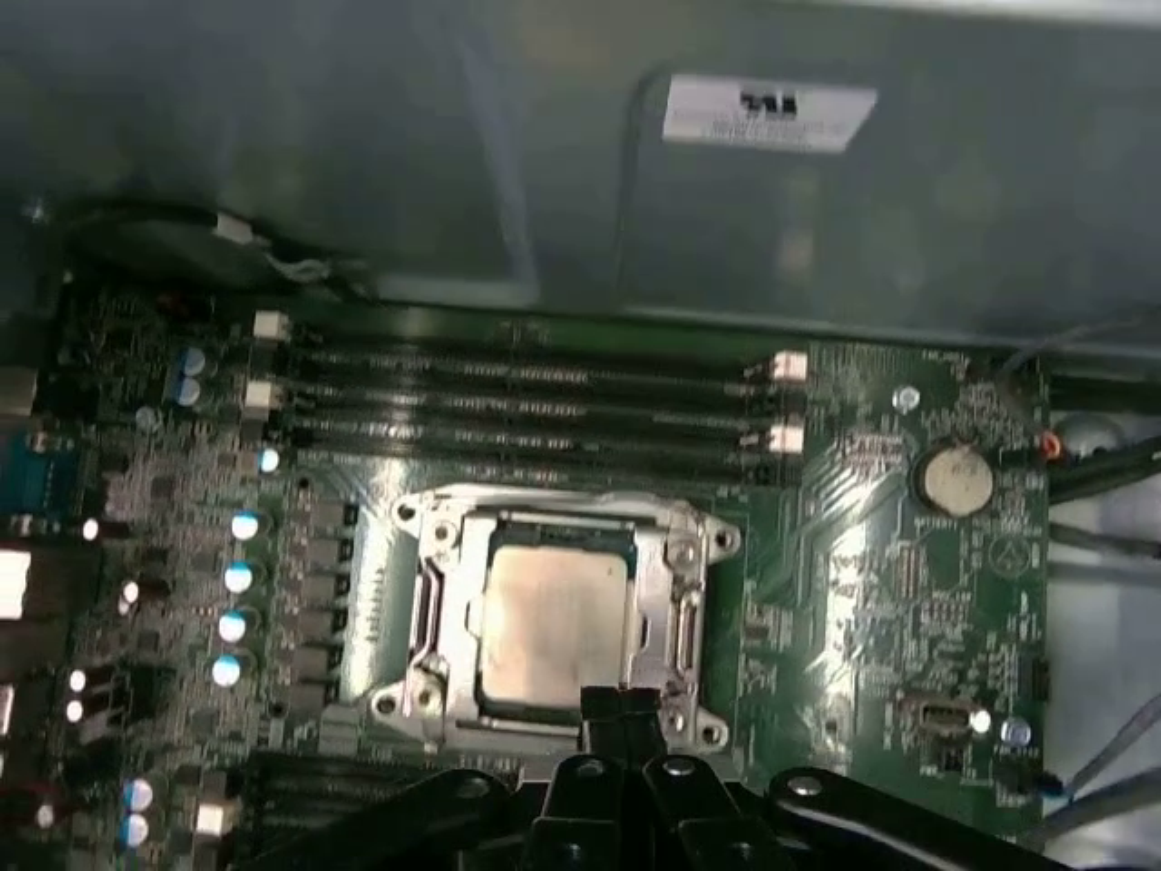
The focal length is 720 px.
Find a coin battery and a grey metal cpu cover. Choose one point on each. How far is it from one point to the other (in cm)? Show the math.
Coin battery: pixel (951, 481), depth ≈ 20.7 cm
Grey metal cpu cover: pixel (476, 539), depth ≈ 20.6 cm
Gap in the image plane ≈ 13.8 cm
Depth gap = 20.7 - 20.6 = 0.1 cm
Total distance = √(gap in the image plane² + depth gap²) = √(13.8² + 0.1²) = 13.8 cm
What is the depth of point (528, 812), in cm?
11.1
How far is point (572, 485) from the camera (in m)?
0.213
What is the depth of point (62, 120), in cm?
13.2
